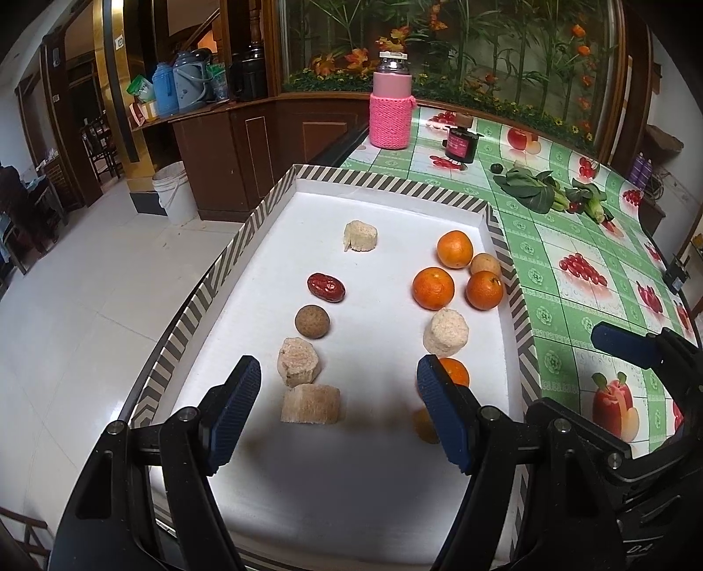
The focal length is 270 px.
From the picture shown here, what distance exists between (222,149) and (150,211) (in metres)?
1.038

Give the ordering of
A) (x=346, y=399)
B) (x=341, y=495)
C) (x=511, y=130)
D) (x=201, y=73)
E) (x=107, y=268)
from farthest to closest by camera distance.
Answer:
(x=107, y=268) → (x=201, y=73) → (x=511, y=130) → (x=346, y=399) → (x=341, y=495)

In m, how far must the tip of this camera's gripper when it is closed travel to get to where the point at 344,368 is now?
0.042

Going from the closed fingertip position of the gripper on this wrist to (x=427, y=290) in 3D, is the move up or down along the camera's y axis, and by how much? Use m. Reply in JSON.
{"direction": "up", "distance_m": 0.033}

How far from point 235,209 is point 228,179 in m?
0.200

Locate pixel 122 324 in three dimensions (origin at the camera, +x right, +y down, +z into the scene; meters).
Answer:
(-1.113, 0.189, 1.060)

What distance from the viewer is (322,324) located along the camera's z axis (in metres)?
0.173

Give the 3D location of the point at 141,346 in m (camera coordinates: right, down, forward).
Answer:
(-0.910, 0.268, 0.989)

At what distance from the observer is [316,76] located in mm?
1023

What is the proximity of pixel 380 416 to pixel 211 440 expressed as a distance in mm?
110

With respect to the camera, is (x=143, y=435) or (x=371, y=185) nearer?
(x=143, y=435)

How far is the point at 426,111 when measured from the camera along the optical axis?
500mm

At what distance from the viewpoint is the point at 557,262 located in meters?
0.247

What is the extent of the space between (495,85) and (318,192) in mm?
1275

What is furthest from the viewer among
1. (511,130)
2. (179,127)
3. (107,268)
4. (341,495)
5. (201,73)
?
(107,268)

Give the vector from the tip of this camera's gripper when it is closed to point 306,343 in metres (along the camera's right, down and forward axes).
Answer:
(-0.019, -0.001, 0.031)

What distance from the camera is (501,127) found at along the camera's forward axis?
0.451m

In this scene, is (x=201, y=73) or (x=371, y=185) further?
(x=201, y=73)

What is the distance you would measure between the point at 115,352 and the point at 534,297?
1.498 metres

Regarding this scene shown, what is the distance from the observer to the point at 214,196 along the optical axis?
1446mm

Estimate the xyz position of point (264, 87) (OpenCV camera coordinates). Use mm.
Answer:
(-370, -1004, 1043)

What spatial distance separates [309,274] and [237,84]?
1384mm

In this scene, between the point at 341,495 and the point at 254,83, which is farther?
the point at 254,83

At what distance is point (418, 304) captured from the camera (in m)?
0.204

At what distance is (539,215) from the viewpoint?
12.33 inches

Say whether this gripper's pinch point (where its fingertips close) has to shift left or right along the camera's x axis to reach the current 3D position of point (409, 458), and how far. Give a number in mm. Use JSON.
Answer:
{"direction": "right", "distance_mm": 41}

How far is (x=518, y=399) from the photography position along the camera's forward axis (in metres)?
0.138
